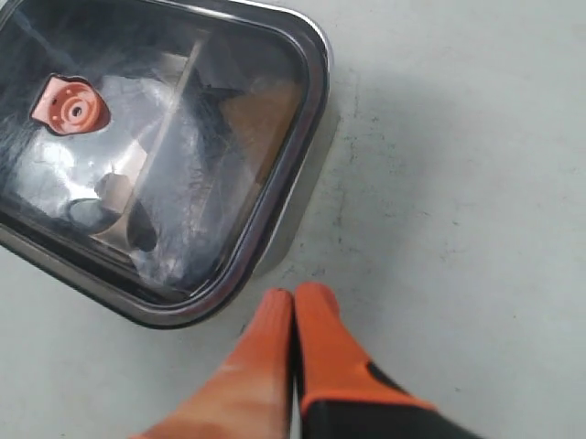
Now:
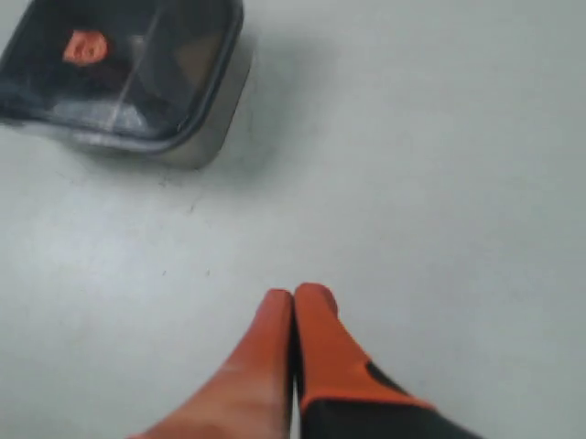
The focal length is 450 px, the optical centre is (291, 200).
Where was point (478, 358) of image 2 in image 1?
out of view
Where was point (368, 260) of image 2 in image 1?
out of view
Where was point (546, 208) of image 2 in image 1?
out of view
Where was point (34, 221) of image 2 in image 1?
[38, 301]
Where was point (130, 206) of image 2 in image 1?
hidden
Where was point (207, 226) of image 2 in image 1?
hidden
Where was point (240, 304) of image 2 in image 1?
out of view
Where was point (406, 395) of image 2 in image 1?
on the gripper
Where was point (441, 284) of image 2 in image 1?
out of view
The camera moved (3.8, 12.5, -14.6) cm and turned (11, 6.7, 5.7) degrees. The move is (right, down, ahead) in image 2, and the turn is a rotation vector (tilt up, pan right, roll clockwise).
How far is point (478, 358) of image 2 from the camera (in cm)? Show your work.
Same point in image 1: out of view, so can't triangulate
Estimated depth ≈ 29.2 cm
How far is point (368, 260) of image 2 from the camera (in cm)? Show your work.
Same point in image 1: out of view, so can't triangulate
Estimated depth ≈ 33.0 cm
